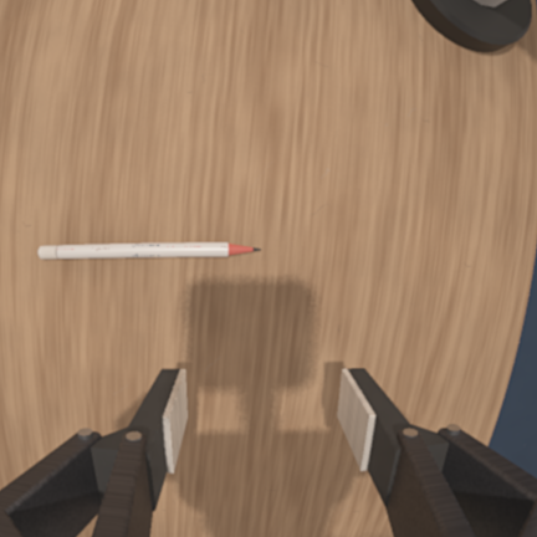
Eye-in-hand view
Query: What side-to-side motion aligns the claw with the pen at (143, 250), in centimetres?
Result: 6.0 centimetres to the left
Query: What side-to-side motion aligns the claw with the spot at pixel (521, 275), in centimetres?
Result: 17.2 centimetres to the right
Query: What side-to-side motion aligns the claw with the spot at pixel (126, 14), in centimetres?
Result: 7.3 centimetres to the left
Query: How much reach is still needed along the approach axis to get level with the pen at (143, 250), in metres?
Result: Roughly 0.045 metres
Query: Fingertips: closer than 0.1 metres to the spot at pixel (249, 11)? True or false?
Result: False
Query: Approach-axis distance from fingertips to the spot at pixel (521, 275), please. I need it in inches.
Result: Roughly 2.5 inches
